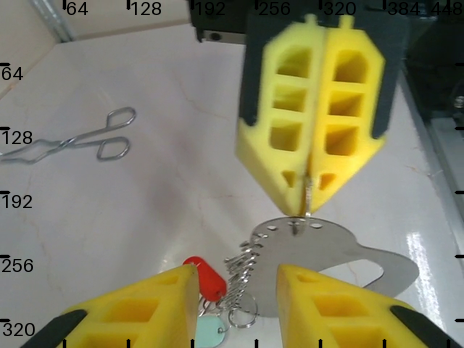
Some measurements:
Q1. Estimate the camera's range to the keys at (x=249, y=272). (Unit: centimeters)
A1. 14.0

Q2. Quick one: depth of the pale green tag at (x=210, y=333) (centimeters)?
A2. 21.8

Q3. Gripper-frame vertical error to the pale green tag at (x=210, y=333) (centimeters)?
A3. 13.4 down

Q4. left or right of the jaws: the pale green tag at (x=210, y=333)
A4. left

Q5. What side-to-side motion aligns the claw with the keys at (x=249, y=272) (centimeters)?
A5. 0.7 to the right

